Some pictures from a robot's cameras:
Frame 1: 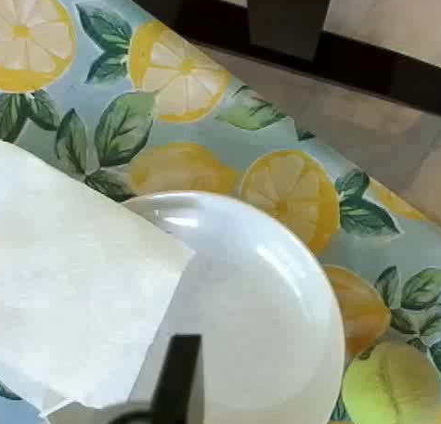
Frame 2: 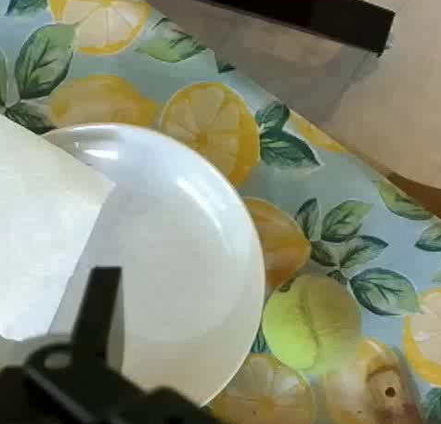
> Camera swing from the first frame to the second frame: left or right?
right
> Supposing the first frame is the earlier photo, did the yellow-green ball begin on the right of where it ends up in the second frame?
yes
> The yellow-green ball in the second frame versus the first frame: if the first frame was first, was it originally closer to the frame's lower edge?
yes
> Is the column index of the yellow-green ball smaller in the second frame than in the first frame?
yes
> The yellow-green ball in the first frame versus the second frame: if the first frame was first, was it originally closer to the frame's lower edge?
yes
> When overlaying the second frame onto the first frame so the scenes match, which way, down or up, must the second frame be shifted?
down
